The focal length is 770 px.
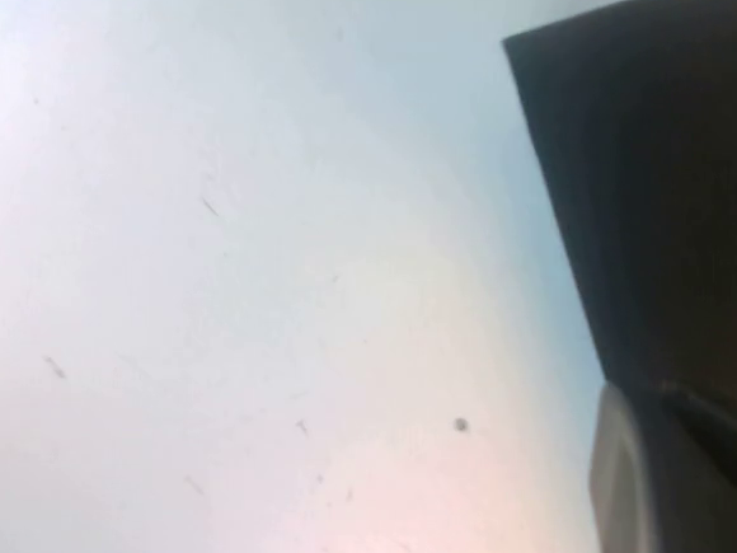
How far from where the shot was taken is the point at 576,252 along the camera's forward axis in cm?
19.1

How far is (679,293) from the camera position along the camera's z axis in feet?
0.592

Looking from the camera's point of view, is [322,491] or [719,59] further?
[322,491]

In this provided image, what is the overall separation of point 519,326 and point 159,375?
11.4cm

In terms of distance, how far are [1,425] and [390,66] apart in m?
0.179

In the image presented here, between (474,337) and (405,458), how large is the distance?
4.1 centimetres

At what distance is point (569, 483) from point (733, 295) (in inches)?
2.47

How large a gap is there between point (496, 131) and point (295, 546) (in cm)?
13.4

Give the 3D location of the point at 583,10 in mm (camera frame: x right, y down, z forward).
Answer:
(53, -65, 194)

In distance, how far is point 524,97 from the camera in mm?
197

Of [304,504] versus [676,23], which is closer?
[676,23]

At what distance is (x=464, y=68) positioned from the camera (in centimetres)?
20.5

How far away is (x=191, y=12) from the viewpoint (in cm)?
23.1

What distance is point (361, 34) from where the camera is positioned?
0.703ft

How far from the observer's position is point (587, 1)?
193mm

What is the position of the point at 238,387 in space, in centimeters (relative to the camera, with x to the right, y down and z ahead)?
(-4.0, 3.4, 23.3)

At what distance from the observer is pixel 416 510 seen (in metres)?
0.217

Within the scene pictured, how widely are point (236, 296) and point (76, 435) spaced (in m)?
0.077

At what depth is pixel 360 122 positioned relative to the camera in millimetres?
216

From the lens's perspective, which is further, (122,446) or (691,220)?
(122,446)

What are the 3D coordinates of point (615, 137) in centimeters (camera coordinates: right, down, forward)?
(5.8, -3.3, 18.5)
